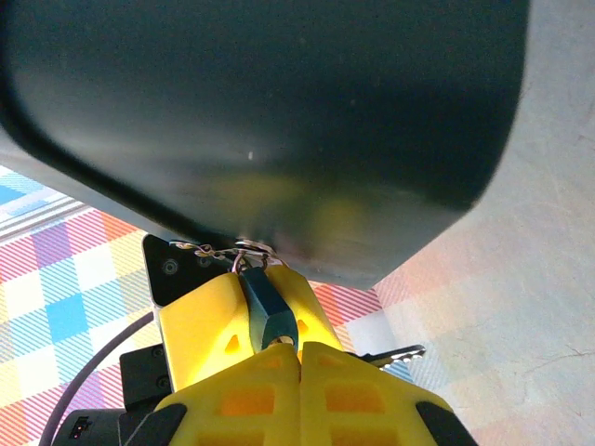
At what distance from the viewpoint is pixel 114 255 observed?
821 millimetres

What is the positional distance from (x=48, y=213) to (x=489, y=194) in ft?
3.102

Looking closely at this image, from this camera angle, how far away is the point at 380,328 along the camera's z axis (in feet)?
2.388

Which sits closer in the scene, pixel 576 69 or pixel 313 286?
pixel 576 69

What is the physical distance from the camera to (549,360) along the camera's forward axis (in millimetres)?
169

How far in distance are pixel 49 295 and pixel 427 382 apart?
801mm

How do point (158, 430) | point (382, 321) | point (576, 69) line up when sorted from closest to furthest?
point (158, 430), point (576, 69), point (382, 321)

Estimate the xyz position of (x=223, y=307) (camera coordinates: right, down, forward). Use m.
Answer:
(-0.020, 0.024, 0.106)

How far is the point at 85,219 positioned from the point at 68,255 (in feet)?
0.298

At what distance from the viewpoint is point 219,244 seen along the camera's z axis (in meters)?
0.123

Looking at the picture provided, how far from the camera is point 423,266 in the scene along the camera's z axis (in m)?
0.311

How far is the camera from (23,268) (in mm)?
837

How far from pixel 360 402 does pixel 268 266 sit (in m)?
0.055

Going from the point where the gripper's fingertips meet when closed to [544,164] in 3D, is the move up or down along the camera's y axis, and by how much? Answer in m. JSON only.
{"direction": "up", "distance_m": 0.055}

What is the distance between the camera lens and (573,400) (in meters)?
0.162

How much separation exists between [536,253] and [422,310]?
24.2 centimetres

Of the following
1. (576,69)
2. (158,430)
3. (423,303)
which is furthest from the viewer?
(423,303)

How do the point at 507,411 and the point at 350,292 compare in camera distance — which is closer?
the point at 507,411

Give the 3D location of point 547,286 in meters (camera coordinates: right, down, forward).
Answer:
(0.105, 0.026, 0.149)

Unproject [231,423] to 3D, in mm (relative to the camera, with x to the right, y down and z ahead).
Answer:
(-10, 33, 59)

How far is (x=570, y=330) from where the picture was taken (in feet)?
0.475

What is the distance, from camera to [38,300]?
0.817 m

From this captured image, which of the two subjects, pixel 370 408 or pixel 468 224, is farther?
pixel 468 224

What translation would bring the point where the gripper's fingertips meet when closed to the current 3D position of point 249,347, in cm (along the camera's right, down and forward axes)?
(-1.4, 0.0, 1.3)

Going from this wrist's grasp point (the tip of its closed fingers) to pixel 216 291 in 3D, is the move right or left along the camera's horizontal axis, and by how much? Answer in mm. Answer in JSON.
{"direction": "left", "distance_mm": 25}

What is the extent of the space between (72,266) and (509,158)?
0.911 meters

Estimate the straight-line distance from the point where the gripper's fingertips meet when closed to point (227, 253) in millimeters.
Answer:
46
